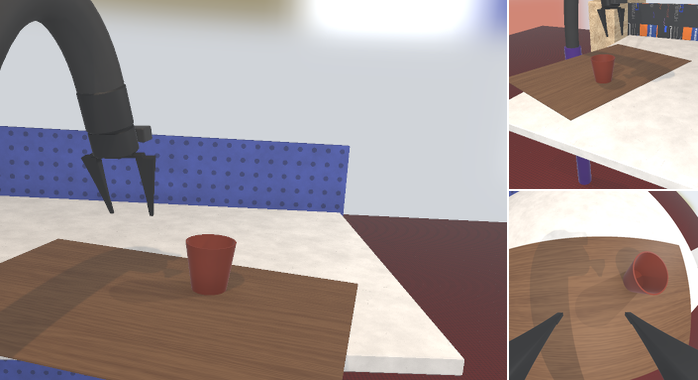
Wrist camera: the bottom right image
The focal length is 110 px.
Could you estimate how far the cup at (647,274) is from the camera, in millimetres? It's roughly 263 mm from the lens.
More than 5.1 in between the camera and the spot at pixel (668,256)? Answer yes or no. Yes.
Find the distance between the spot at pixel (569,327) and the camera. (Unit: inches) About 9.2 in.
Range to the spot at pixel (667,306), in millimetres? That's 289 mm.
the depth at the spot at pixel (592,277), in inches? Roughly 10.2 in from the viewpoint.
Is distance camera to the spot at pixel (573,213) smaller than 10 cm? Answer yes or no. No.
